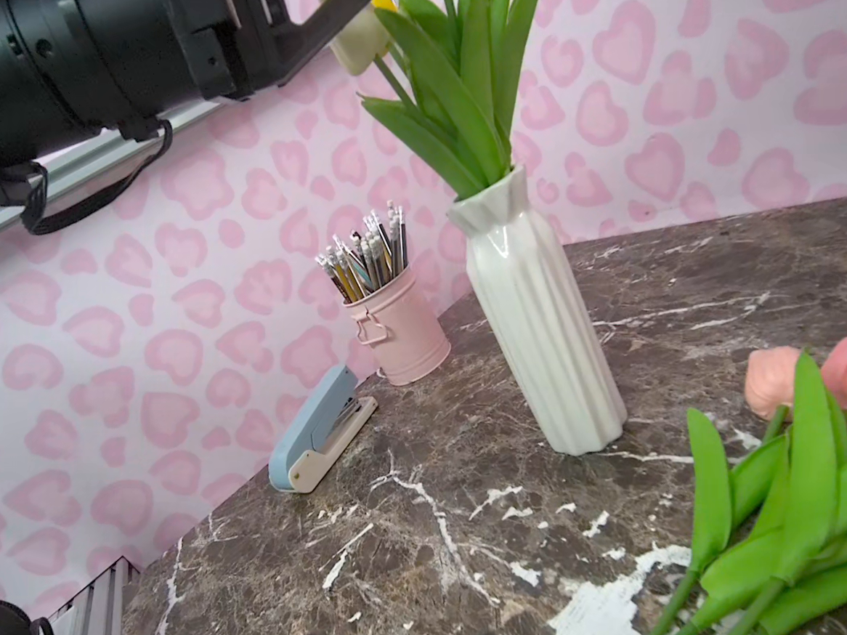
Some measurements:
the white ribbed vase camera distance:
28.5 centimetres.
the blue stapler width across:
6.3 centimetres.
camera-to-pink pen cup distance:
56.5 centimetres.
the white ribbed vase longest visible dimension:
17.7 centimetres.
